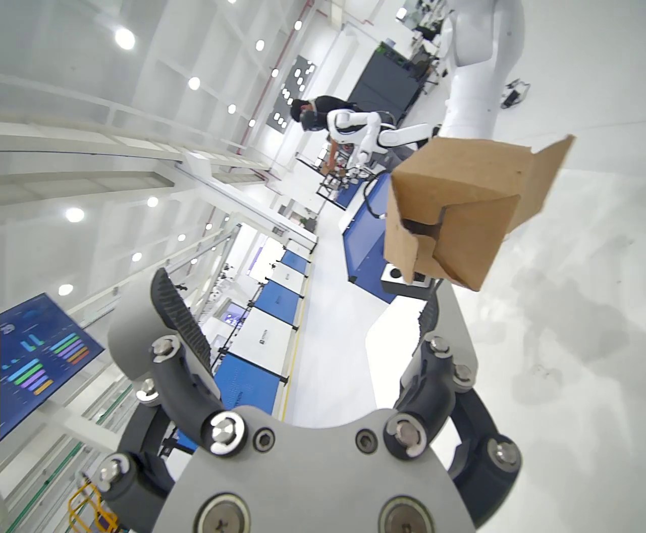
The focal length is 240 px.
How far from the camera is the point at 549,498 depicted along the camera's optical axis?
0.214 m

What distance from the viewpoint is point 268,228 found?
328.40 inches

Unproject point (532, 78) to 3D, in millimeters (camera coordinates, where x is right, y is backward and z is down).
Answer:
(1792, -1782, -1599)

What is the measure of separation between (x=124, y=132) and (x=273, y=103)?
5.336 m

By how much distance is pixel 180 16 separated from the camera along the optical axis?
494.3 cm

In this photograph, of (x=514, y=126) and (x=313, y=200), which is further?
(x=313, y=200)

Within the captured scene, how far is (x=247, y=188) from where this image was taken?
9.913m

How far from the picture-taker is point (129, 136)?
5937 millimetres

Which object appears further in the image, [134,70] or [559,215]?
[134,70]

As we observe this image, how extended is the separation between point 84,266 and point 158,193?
2.763 metres

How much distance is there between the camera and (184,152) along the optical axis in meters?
7.272

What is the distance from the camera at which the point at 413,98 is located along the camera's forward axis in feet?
18.909

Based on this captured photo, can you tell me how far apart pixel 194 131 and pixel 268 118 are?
116.30 inches

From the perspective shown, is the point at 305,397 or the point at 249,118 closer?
the point at 305,397

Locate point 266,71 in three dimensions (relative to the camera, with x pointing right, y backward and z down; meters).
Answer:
(-1.721, -8.378, -7.251)

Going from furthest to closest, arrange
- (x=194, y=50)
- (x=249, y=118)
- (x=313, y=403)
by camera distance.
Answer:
(x=249, y=118) → (x=194, y=50) → (x=313, y=403)

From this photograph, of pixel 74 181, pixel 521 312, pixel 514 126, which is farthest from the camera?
pixel 74 181

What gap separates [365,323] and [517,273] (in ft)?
7.042

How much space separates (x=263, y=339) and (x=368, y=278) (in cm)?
372.4

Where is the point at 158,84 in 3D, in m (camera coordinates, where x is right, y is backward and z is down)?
(-3.869, -5.651, -4.691)

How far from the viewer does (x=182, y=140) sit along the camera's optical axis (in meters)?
7.491

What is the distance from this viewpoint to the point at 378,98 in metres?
5.769

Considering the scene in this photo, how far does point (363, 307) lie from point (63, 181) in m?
6.551
